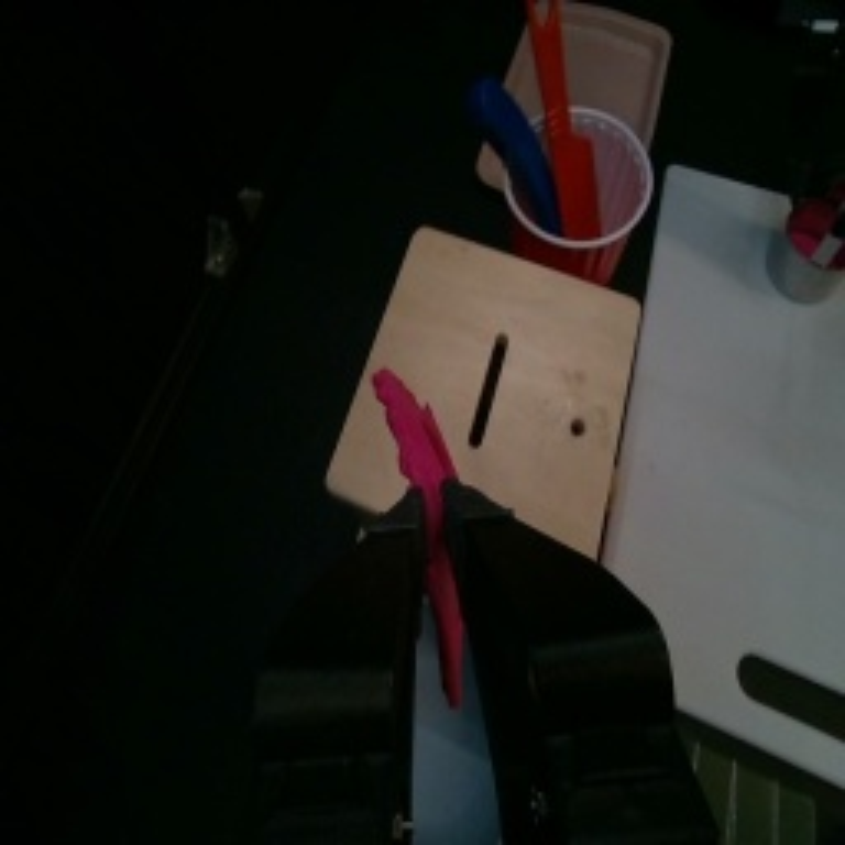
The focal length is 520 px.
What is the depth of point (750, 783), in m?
0.294
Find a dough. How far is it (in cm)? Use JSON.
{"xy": [414, 467], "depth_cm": 14.5}
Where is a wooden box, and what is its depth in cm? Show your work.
Location: (496, 401)
Opposite edges: (367, 362), (623, 416)
Apparent span = sqrt((623 - 367)^2 + (416 - 362)^2) = 262 px
Actual span: about 15.5 cm
Depth = focal length * actual span / apparent span = 520 * 15.5 / 262 = 30.8 cm
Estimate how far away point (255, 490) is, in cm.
42.0
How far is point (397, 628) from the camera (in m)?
0.078
